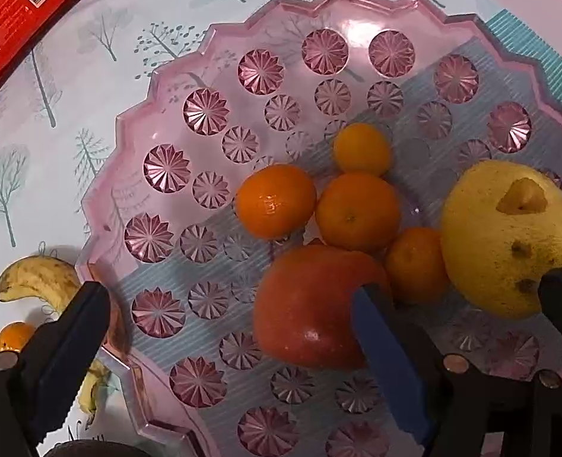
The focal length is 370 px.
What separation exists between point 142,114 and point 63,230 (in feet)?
0.450

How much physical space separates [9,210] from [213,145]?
0.231 m

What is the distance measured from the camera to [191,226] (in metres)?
0.212

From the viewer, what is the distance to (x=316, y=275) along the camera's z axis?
0.517 feet

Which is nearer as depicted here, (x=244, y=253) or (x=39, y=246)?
(x=244, y=253)

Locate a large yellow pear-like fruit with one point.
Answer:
(507,233)

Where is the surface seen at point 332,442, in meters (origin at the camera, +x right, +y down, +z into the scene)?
(0.027, 0.100, 0.150)

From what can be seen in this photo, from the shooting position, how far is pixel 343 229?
18.4cm

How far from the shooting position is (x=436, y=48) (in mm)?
187

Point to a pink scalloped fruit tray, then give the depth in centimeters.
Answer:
(169, 120), 20.4 centimeters

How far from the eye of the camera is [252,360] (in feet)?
0.611

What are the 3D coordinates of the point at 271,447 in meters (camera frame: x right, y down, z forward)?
(-0.001, 0.101, 0.146)

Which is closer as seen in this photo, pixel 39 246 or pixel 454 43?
pixel 454 43

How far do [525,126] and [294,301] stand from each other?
158 mm

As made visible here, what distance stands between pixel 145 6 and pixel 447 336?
40.9 centimetres

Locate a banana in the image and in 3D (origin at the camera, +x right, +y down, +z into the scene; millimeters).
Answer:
(35, 279), at (-175, 42, 219)

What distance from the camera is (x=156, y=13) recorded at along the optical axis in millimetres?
317

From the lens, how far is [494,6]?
24.6 centimetres

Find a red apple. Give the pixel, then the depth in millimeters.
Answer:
(305, 312), 153 millimeters

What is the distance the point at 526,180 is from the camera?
0.438ft

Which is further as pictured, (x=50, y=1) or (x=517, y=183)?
(x=50, y=1)
